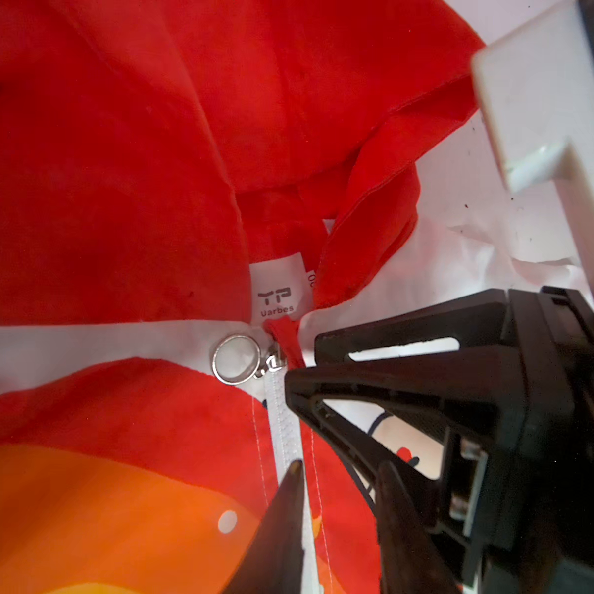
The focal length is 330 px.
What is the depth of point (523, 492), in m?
0.089
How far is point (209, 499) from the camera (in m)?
0.139
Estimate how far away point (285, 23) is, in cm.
14.2
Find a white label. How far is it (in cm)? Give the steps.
Location: (281, 277)
Edge pixels: (252, 292), (310, 284)
Size in the image = sqrt((310 - 252)^2 + (292 - 284)^2) = 59 px
True size ≈ 3.0 cm
Depth = focal length * true size / size in the image = 330 * 3.0 / 59 = 16.8 cm
